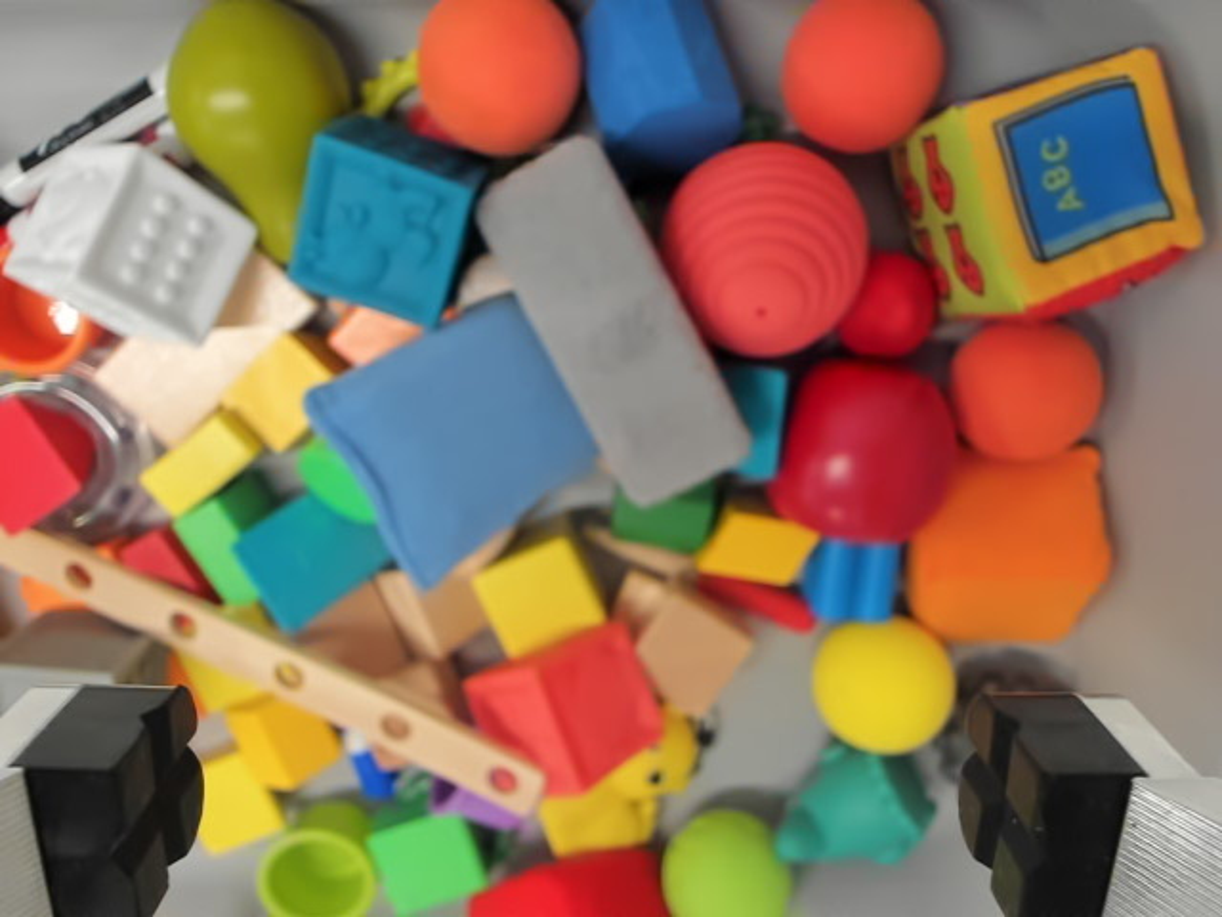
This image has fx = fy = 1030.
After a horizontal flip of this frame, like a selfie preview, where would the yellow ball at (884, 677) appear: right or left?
left
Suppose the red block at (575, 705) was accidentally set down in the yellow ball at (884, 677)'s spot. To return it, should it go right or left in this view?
left
